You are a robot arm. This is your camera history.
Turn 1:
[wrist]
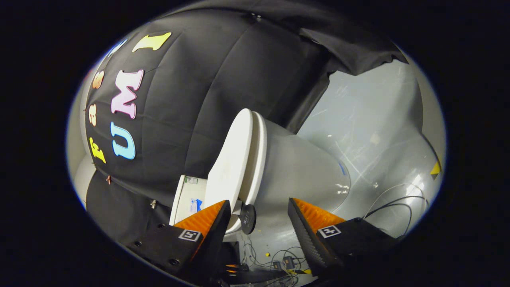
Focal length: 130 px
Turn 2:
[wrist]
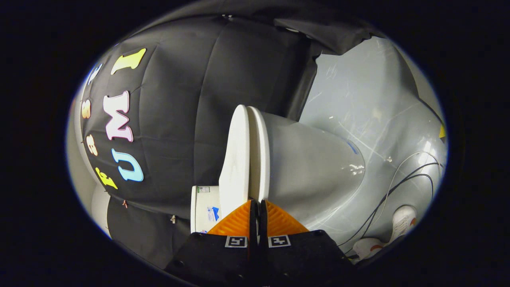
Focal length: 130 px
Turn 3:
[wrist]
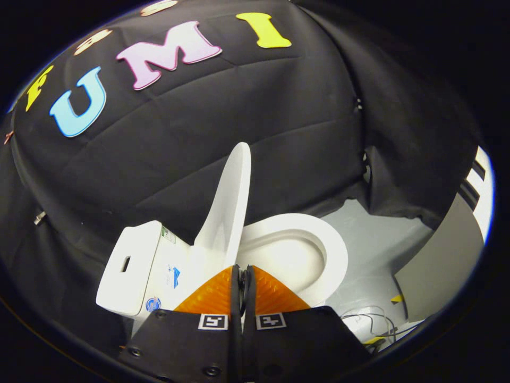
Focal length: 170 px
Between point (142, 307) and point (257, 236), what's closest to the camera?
point (142, 307)
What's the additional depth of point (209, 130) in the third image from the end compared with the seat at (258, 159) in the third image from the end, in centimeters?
52.6 centimetres
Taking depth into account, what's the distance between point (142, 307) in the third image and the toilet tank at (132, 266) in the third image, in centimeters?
15.0 centimetres
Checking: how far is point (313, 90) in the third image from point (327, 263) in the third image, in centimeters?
76.0 centimetres
